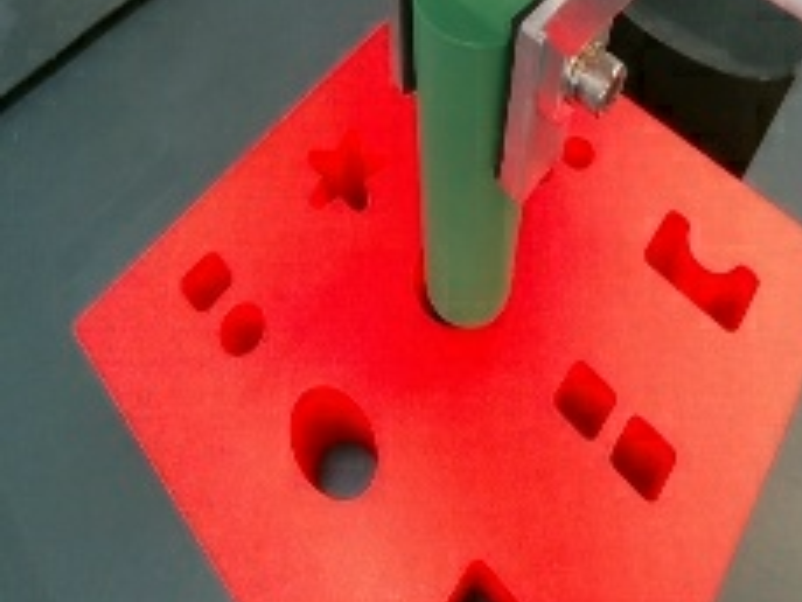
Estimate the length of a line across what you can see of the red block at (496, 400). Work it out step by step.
True span ≈ 24.4 cm
Edges: (148, 256), (750, 505)
Span in pixels = sqrt((750 - 148)^2 + (505 - 256)^2) = 651 px
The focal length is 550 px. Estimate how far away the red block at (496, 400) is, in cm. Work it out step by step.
Depth = focal length * true span / span in pixels = 550 * 24.4 / 651 = 20.6 cm
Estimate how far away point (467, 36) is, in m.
0.117
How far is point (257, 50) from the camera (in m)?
0.358
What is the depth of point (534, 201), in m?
0.241
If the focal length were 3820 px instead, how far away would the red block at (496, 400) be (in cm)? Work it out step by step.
Depth = focal length * true span / span in pixels = 3820 * 24.4 / 651 = 143.2 cm
